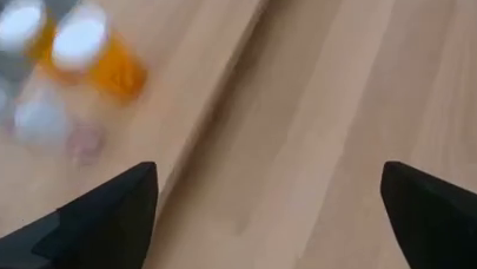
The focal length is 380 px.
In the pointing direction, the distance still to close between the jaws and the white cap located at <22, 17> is 217 millimetres.
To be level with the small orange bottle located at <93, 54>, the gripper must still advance 166 millimetres.
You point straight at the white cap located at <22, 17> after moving 181 millimetres left and 26 millimetres up.
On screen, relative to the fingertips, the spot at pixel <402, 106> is higher.
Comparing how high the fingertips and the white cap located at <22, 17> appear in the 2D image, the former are lower.
